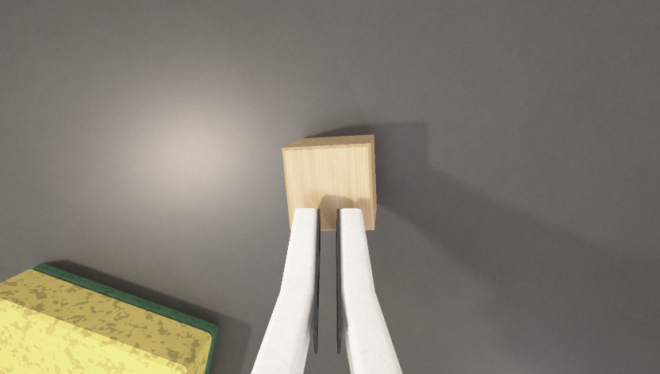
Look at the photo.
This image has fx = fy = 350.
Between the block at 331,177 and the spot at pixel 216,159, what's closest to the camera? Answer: block at 331,177
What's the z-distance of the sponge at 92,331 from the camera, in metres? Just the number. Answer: 0.165
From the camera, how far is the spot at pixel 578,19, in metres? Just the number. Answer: 0.130
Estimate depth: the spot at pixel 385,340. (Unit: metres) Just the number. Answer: 0.088
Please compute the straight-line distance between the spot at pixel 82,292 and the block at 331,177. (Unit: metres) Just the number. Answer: 0.158
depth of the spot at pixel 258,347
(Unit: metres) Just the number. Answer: 0.191
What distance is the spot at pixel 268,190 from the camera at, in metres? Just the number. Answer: 0.167
